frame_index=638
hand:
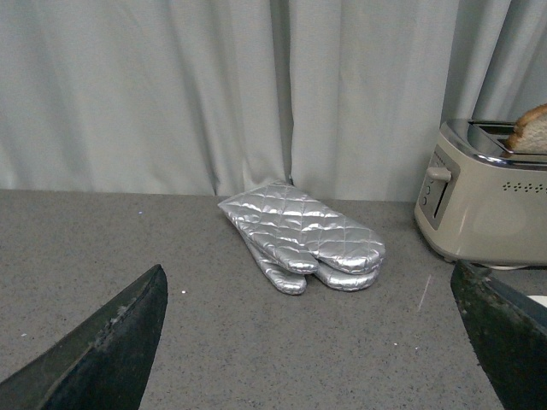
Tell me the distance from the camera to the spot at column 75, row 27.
about 53 cm
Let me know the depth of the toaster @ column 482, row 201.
about 46 cm
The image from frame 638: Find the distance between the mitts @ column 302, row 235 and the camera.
about 54 cm
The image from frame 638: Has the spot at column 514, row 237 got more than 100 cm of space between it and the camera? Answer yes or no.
no
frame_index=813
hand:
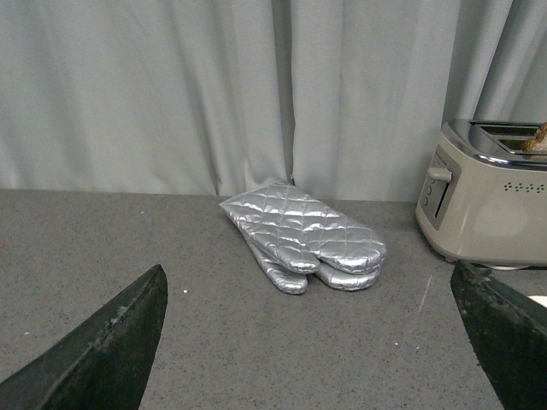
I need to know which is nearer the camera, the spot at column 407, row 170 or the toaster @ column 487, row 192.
the toaster @ column 487, row 192
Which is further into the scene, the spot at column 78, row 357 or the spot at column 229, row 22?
the spot at column 229, row 22
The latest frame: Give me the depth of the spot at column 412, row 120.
about 58 cm
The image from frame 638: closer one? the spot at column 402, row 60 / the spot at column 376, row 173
the spot at column 402, row 60
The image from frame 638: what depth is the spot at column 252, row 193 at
about 62 cm
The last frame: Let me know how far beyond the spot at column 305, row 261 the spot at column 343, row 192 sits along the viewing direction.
about 23 cm
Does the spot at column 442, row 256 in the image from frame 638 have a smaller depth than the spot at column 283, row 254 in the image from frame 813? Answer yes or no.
no
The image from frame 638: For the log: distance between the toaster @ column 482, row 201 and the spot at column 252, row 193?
about 36 cm
